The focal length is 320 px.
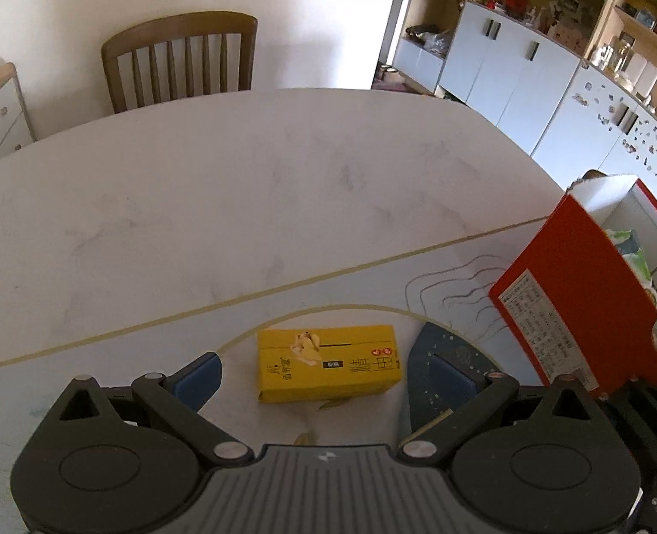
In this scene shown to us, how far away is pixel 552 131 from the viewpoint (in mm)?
1486

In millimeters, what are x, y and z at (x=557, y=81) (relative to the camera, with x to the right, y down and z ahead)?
(1357, -1116, 1313)

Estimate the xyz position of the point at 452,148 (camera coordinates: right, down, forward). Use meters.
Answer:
(0.154, -0.149, 0.364)

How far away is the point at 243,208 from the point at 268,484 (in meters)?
0.222

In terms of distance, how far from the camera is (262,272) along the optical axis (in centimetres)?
21.2

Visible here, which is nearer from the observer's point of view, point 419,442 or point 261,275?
point 419,442

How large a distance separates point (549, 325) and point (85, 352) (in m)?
0.305

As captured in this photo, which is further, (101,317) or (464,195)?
(464,195)

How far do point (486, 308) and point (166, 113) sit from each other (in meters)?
0.391

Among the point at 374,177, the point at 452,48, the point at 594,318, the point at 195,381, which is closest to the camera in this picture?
the point at 195,381

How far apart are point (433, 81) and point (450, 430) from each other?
2805 millimetres

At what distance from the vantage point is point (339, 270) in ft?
0.730

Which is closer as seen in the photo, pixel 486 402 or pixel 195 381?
pixel 486 402

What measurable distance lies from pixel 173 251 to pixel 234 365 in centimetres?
9.6

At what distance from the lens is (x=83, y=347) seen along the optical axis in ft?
0.510

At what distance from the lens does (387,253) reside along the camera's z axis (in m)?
0.240

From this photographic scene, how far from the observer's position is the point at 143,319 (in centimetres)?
17.6

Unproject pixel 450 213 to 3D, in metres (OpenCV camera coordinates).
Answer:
(0.113, -0.050, 0.283)

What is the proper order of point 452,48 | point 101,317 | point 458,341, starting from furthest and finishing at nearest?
point 452,48 → point 458,341 → point 101,317

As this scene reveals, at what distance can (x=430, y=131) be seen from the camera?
1.247 feet

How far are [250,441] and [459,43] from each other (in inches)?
104.24

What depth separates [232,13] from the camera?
0.670 meters

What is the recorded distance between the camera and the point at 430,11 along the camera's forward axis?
2.144 meters
